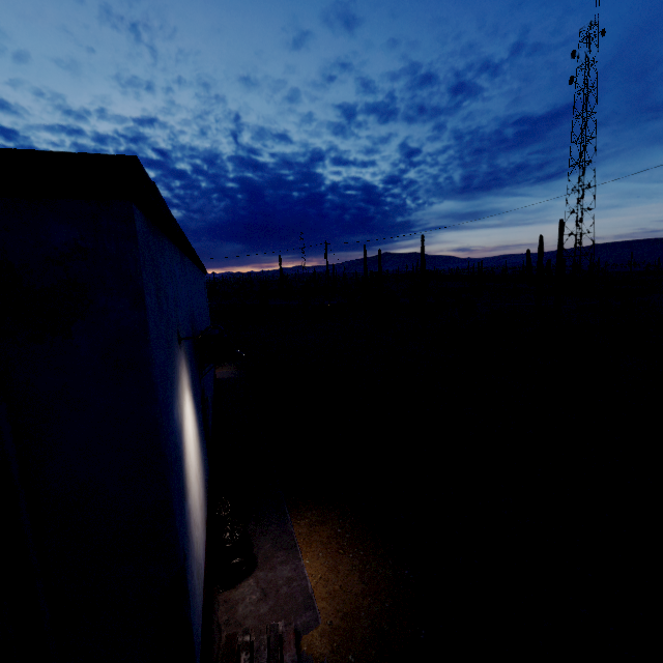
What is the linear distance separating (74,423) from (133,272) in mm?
1126

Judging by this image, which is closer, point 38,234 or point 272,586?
point 38,234

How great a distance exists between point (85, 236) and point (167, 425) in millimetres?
1509

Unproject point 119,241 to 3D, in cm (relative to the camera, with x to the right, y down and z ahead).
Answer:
(-145, -61, 227)

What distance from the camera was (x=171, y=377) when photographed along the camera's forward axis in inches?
124

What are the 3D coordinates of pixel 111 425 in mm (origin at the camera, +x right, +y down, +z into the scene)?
(-1586, 676, 2389)

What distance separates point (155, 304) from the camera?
2756mm

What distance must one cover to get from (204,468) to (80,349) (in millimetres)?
3784

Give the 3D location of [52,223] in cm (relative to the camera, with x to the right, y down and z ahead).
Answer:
(-180, -70, 214)

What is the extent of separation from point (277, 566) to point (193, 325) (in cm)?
416

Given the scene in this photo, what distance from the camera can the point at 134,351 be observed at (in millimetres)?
2377

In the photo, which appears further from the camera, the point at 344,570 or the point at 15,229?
the point at 344,570

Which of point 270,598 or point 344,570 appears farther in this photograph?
point 344,570

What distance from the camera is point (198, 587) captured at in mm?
3430

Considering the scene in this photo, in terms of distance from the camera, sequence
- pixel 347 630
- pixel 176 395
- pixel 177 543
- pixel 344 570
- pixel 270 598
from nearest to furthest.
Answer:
1. pixel 177 543
2. pixel 176 395
3. pixel 347 630
4. pixel 270 598
5. pixel 344 570

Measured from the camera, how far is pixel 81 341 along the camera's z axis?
227 cm

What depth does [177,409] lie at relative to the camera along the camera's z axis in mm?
3305

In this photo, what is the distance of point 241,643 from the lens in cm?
380

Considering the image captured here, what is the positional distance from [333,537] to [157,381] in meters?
4.49

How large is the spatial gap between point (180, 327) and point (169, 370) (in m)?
1.31

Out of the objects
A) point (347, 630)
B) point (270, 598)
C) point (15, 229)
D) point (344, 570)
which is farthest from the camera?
point (344, 570)

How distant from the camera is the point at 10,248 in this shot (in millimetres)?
2086

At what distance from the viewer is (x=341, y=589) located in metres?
4.55
